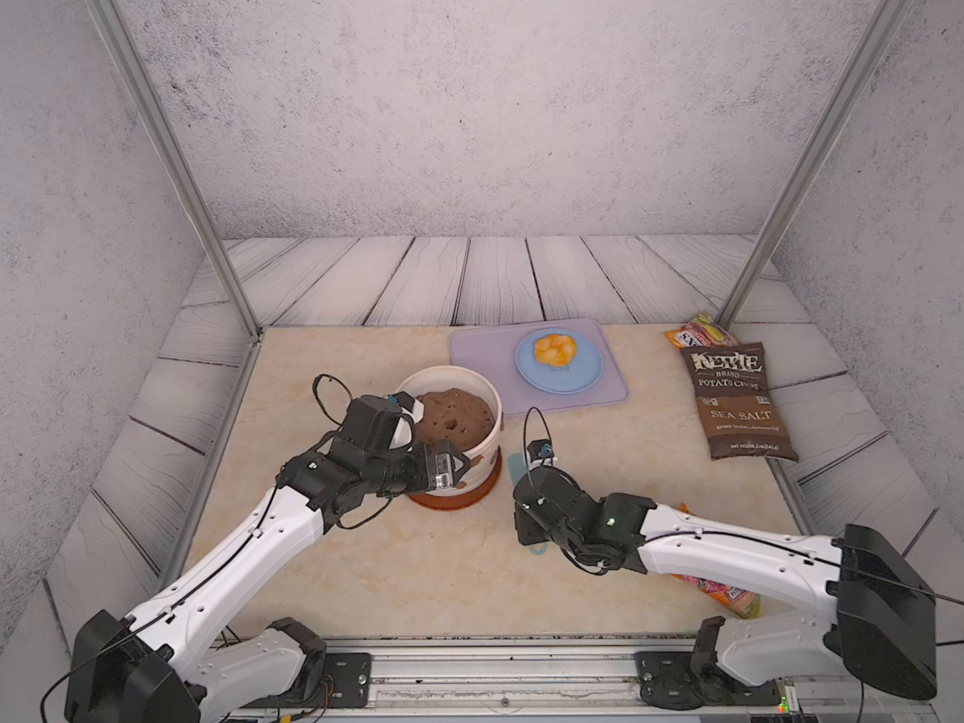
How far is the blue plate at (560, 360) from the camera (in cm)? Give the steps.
Edge pixels: (517, 360), (604, 360)
True span ≈ 19.9 cm
Span in pixels = 604 - 517 = 87 px
Focal length ≈ 500 px
Depth = focal length * true span / span in pixels = 500 * 19.9 / 87 = 114.4 cm
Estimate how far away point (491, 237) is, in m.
1.08
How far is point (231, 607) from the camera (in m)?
0.45
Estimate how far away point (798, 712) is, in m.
0.71
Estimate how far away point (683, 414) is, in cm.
106.4
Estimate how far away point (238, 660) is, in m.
0.55
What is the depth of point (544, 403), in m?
1.08
